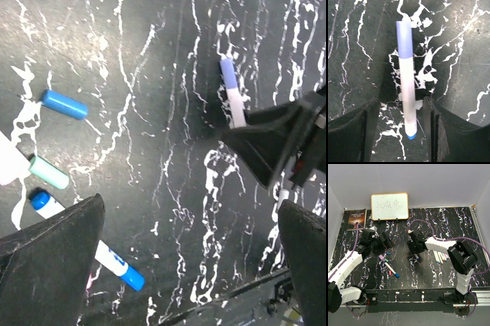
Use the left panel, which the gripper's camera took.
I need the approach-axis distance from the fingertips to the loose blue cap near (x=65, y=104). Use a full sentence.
In the pointing direction, the distance still to close between the jaws and the loose blue cap near (x=65, y=104) is 9.1cm.
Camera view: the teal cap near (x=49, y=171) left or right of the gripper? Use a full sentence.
In the photo, the teal cap near (x=49, y=171) is found to the left of the gripper.
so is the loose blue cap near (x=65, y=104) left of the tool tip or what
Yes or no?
Yes
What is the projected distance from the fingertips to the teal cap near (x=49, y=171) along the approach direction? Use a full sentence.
Projected onto the approach axis, the distance from the fingertips to the teal cap near (x=49, y=171) comes to 5.6cm.
